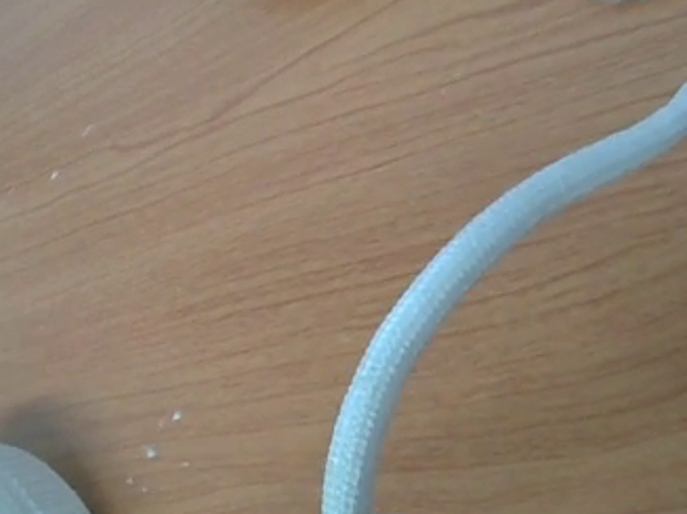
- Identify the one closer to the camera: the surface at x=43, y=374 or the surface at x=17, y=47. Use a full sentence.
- In the comparison between the surface at x=43, y=374 and the surface at x=17, y=47, the closer to the camera is the surface at x=43, y=374.
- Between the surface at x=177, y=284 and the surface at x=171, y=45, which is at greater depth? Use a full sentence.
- Comparing how far the surface at x=177, y=284 and the surface at x=171, y=45 are from the camera, the farther is the surface at x=171, y=45.
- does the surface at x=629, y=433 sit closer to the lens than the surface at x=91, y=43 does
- yes
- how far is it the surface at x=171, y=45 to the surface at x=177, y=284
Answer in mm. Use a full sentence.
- The surface at x=171, y=45 and the surface at x=177, y=284 are 107 mm apart.
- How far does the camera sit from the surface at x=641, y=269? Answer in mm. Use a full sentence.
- From where the picture was taken, the surface at x=641, y=269 is about 195 mm away.
